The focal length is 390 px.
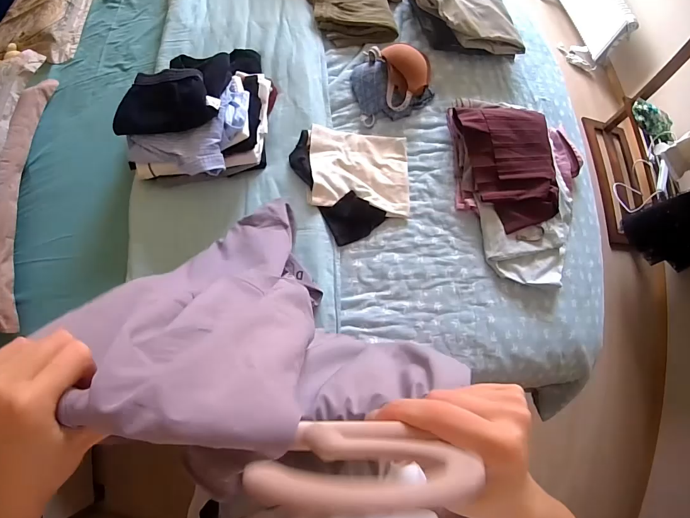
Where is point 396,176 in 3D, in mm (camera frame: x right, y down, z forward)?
(113, -175, 816)

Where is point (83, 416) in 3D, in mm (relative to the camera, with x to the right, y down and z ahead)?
(-125, 76, 146)

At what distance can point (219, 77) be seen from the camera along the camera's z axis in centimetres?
70.5

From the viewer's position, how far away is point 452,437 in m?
0.172

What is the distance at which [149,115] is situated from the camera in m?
0.675

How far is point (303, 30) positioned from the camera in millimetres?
886

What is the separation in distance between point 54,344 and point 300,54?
35.21 inches

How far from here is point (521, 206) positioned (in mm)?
793

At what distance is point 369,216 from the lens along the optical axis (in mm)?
789

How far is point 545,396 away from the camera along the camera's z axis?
93.3 centimetres

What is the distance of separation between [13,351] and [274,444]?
15.6 cm

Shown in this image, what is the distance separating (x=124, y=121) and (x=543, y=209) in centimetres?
91.0

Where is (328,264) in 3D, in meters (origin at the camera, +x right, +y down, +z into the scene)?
(-0.032, 0.012, 0.776)

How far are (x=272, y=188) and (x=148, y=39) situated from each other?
2.123ft

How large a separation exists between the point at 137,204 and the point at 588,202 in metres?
1.104

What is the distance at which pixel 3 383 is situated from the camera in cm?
12.7

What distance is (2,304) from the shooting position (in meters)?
0.671
